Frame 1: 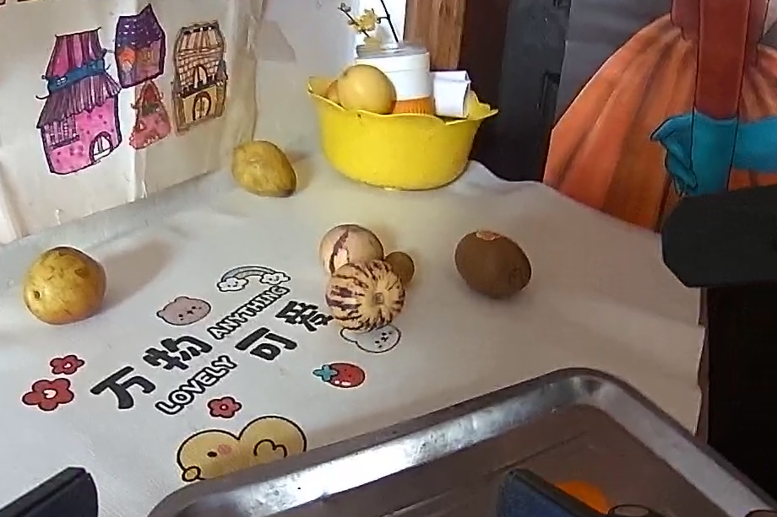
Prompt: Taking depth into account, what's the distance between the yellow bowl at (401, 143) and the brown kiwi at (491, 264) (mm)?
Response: about 214 mm

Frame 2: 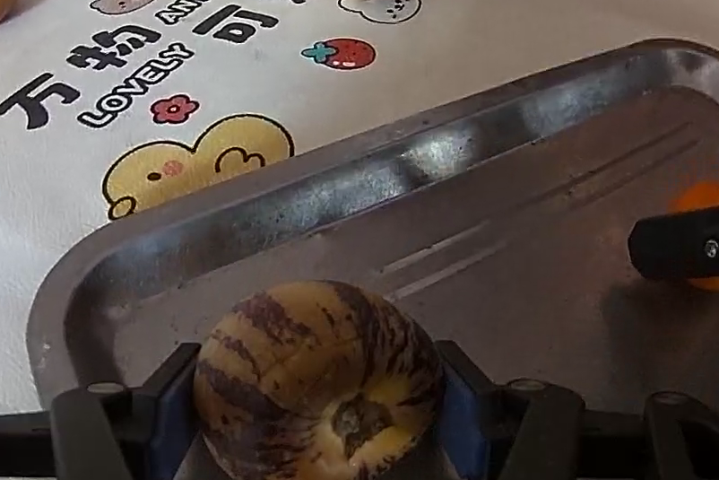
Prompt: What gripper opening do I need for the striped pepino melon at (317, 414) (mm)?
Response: about 48 mm

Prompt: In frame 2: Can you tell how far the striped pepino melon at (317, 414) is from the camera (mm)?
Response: about 119 mm

